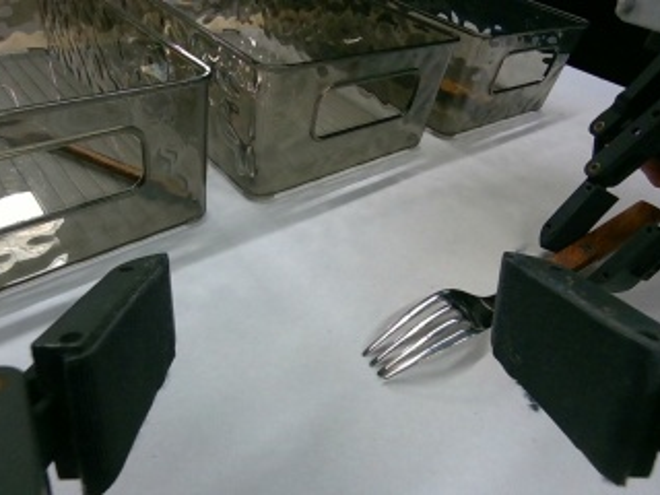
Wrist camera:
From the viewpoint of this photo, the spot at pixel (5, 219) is 20cm away.
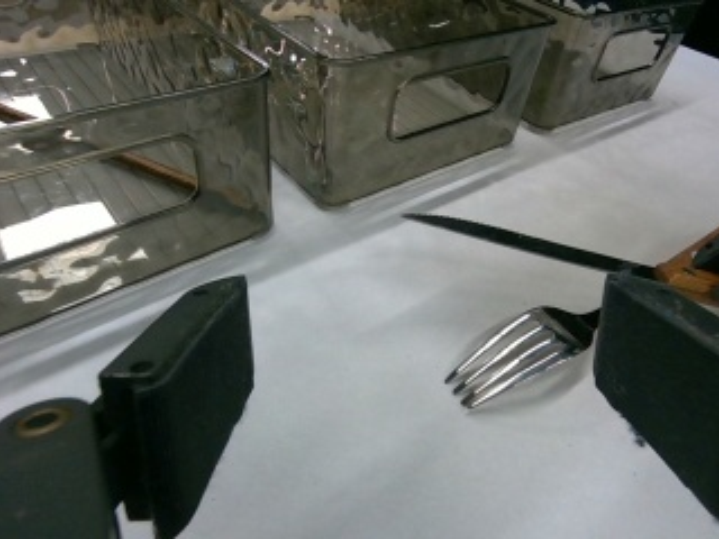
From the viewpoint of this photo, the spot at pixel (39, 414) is 7cm away.
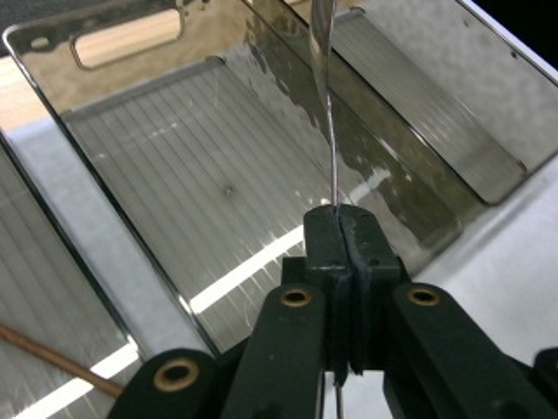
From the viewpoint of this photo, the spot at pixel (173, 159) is 30cm away.
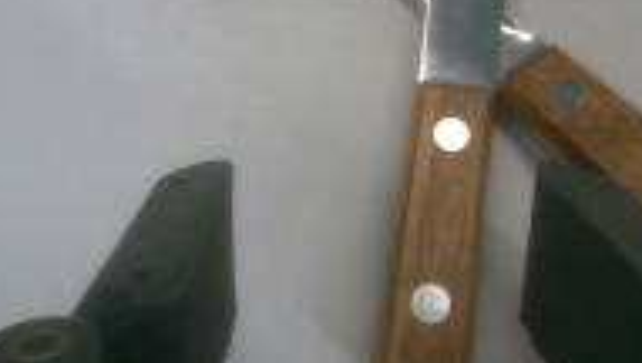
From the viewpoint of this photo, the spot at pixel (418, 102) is 12cm away.
